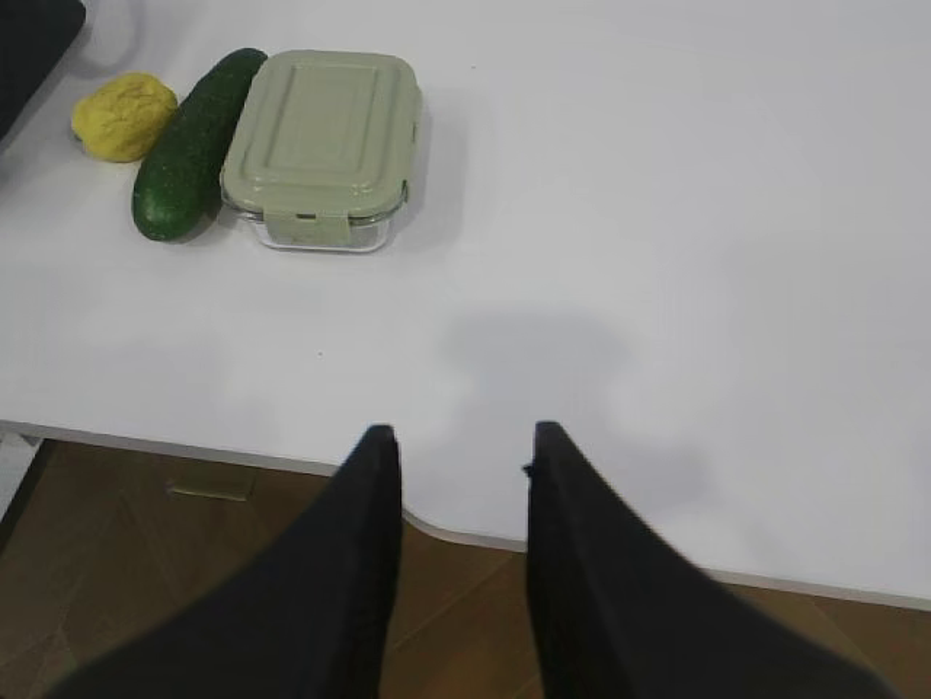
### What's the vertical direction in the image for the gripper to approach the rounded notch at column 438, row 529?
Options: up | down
down

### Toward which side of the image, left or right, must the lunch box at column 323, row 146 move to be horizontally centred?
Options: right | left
right

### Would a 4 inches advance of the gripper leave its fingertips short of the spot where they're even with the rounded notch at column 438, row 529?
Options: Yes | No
Yes

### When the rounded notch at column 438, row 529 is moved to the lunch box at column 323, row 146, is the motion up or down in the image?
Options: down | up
up

